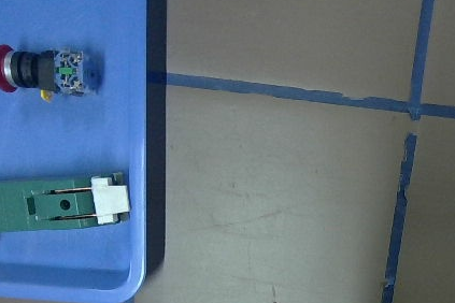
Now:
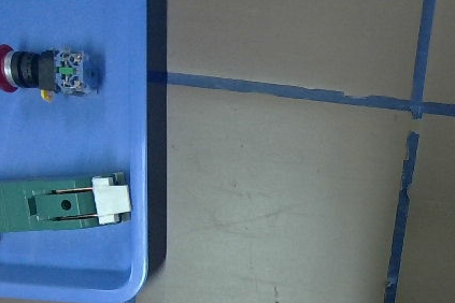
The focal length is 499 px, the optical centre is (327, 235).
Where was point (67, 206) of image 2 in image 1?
[66, 206]
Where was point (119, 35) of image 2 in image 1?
[119, 36]
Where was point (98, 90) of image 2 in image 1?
[97, 91]
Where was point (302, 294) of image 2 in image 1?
[300, 295]
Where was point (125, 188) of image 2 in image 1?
[124, 188]
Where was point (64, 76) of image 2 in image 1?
[63, 76]
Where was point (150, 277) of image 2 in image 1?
[148, 277]
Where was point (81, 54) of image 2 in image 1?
[80, 54]
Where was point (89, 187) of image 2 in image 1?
[88, 187]
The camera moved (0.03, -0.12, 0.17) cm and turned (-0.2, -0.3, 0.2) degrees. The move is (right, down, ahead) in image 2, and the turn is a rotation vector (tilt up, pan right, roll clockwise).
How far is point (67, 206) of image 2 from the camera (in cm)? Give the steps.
Match in image 1: (66, 206)
Lens distortion: small
With the camera's turn undone = (66, 206) rotated by (0.2, 0.3, -0.2) degrees = (69, 205)
Parallax in x = 69 - 67 = 2 px, too small to triangulate
Estimated depth ≈ 41.3 cm
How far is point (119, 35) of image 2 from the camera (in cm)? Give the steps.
Match in image 1: (119, 36)
Lens distortion: small
With the camera's turn undone = (119, 36) rotated by (0.2, 0.3, -0.2) degrees = (121, 35)
Parallax in x = 121 - 119 = 2 px, too small to triangulate
Estimated depth ≈ 42.7 cm
